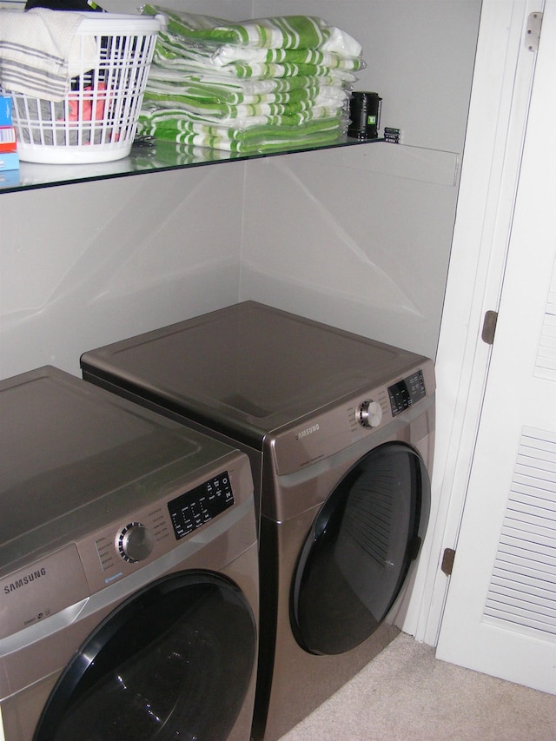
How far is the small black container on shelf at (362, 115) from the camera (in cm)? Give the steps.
Edge pixels: (366, 91), (361, 139)
Real size: about 11.5 cm
Apparent size = sqrt((366 - 361)^2 + (139 - 91)^2) = 48 px
Focal length: about 790 px
Distance from the camera = focal length * real size / apparent size = 790 * 11.5 / 48 = 189.3 cm
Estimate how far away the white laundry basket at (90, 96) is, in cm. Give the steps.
Edge pixels: (0, 82), (147, 82)
Real size: about 24.0 cm
Apparent size = 147 - 0 = 147 px
Distance from the camera = focal length * real size / apparent size = 790 * 24.0 / 147 = 129.0 cm
